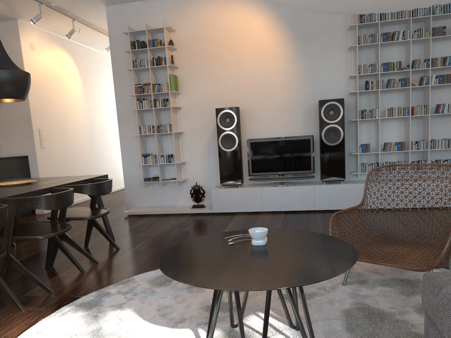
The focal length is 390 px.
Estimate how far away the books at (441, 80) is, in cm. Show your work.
Opposite edges: (432, 81), (447, 80)
Actual span ≈ 17.2 cm
Span in the image = √((447 − 432)² + (81 − 80)²) = 15 px
Depth = focal length × actual span / span in the image = 390 × 17.2 / 15 = 447.2 cm
